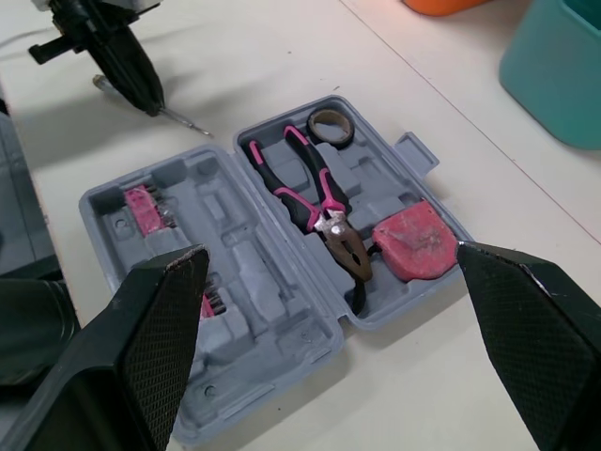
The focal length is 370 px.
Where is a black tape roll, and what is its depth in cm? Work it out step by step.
Location: (326, 116)
Edges: (307, 121), (353, 134)
Apparent span = √((353 − 307)² + (134 − 121)²) = 48 px
Physical span ≈ 4.4 cm
Depth = focal length × physical span ÷ apparent span = 370 × 4.4 ÷ 48 = 33.9 cm
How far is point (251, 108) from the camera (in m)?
0.367
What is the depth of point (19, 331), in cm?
37.5
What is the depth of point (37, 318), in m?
0.393
